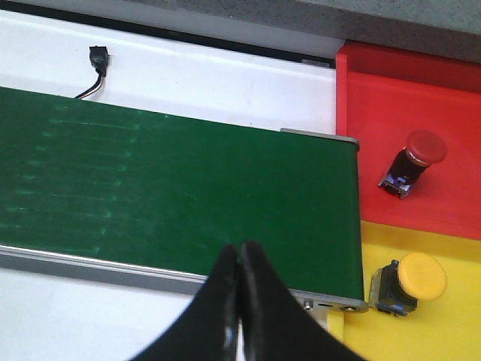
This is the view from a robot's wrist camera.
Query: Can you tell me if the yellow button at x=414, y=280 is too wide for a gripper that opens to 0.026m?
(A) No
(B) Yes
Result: B
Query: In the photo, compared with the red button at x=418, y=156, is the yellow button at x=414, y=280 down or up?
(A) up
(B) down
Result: B
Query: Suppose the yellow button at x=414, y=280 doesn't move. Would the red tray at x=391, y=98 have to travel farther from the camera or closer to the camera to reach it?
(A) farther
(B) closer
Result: B
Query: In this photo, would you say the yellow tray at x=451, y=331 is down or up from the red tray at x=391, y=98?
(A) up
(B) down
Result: B
